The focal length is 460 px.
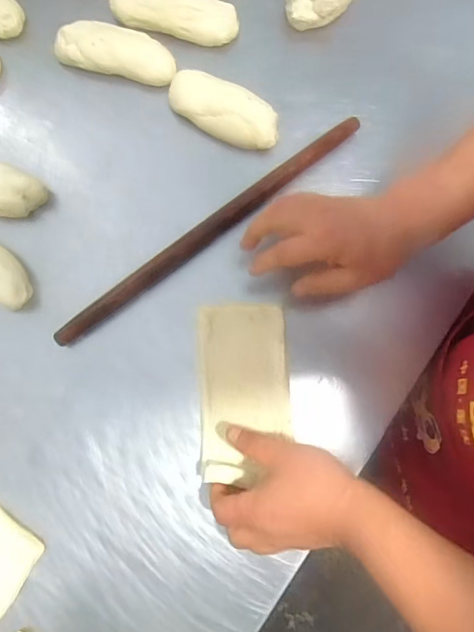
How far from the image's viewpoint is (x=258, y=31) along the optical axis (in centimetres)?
51.6

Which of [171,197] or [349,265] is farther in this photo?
[171,197]

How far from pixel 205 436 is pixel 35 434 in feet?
0.559

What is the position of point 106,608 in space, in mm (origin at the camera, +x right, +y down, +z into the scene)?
(-126, 279, 462)

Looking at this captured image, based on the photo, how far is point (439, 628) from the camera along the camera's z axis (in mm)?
293

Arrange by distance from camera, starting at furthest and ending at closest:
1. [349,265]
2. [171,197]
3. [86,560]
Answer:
[171,197]
[86,560]
[349,265]

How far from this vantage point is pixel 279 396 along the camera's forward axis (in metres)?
0.473

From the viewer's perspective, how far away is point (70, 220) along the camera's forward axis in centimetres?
51.0

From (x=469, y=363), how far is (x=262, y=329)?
195mm

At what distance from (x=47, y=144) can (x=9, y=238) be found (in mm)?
115

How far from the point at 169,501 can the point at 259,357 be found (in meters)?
0.167

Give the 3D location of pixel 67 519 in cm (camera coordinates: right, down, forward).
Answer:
(-16.6, 19.8, 46.5)

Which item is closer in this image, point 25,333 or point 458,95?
point 25,333

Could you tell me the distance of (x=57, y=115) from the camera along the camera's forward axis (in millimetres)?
506

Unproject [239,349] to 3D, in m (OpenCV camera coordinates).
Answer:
(0.003, 0.033, 0.478)

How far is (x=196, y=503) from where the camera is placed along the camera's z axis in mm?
469

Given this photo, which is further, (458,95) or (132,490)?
(458,95)

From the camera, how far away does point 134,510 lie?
0.468 meters

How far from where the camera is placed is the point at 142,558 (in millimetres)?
467

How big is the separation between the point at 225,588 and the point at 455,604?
24.1cm

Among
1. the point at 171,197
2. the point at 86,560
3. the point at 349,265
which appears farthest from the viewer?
the point at 171,197

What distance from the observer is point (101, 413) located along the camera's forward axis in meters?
0.475

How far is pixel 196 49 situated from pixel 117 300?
302mm
